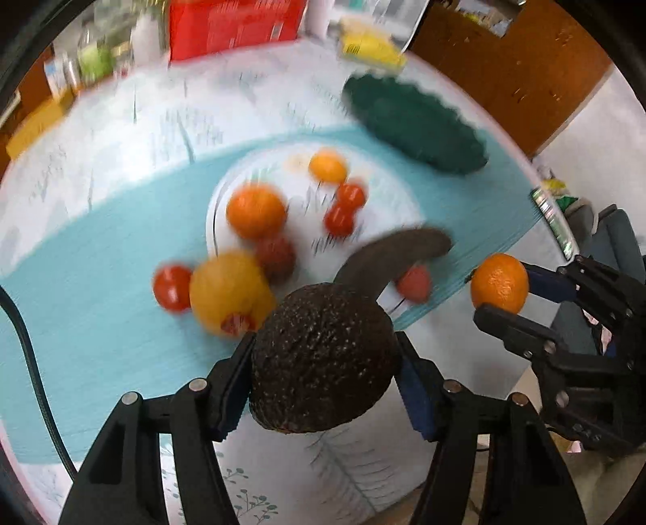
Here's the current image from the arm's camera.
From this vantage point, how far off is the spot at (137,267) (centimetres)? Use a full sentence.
Relative to the camera, the spot at (137,267) sits at a depth of 15.8 centimetres.
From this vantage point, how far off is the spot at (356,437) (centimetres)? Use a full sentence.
Relative to the camera, the spot at (356,437) sits at a depth of 15.0 centimetres.
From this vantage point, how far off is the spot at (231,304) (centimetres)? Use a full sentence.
Relative to the camera, the spot at (231,304) sits at a depth of 12.3 centimetres.
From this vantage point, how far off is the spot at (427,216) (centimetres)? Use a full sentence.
Relative to the camera, the spot at (427,216) sits at a depth of 23.6 centimetres.
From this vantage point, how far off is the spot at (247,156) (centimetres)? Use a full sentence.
Relative to the camera, the spot at (247,156) sits at a depth of 21.7 centimetres.
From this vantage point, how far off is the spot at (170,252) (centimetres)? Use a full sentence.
Relative to the camera, the spot at (170,252) sits at a depth of 16.9 centimetres.
